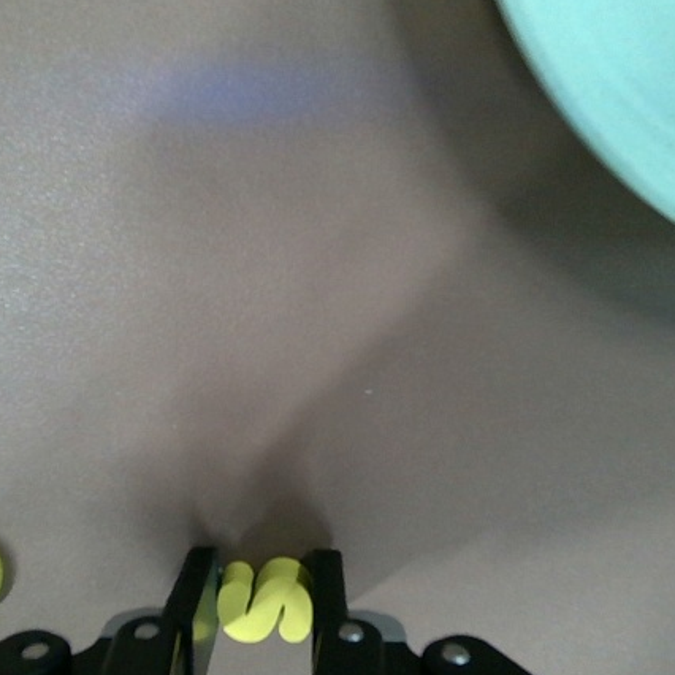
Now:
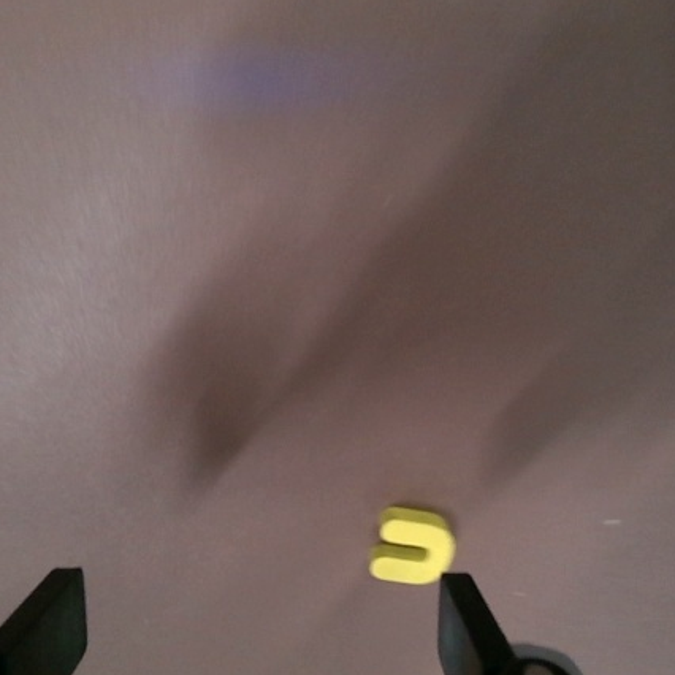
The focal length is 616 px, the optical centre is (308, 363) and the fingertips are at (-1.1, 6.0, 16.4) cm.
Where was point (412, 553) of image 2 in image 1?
out of view
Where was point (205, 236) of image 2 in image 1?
out of view
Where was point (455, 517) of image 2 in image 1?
[8, 547]
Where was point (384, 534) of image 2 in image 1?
out of view
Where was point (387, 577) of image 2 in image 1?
out of view
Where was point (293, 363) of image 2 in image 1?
out of view
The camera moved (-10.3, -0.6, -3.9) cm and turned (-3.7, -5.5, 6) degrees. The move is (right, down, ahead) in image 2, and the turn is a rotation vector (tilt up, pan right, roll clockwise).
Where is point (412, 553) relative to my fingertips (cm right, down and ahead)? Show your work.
Match in image 1: out of view, so can't triangulate
Depth: about 19.7 cm
Right of the camera = (x - centre x) * depth / focal length = (412 - 308) * 19.7 / 616 = 3.3 cm
Down from the camera = (y - centre y) * depth / focal length = (553 - 363) * 19.7 / 616 = 6.1 cm
Offset = (right, down, depth) - fingertips = (3.3, 6.1, 19.7) - (-1.1, 6.0, 16.4) = (4.4, 0.1, 3.3) cm
If I closed now, would that point be between the fingertips? no
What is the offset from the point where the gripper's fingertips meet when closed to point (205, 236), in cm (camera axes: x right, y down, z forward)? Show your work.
Match in image 1: out of view, so can't triangulate
Depth: about 16.7 cm
Right of the camera = (x - centre x) * depth / focal length = (205 - 308) * 16.7 / 616 = -2.8 cm
Down from the camera = (y - centre y) * depth / focal length = (236 - 363) * 16.7 / 616 = -3.4 cm
Offset = (right, down, depth) - fingertips = (-2.8, -3.4, 16.7) - (-1.1, 6.0, 16.4) = (-1.7, -9.4, 0.3) cm
If I closed now, would that point be between the fingertips? no
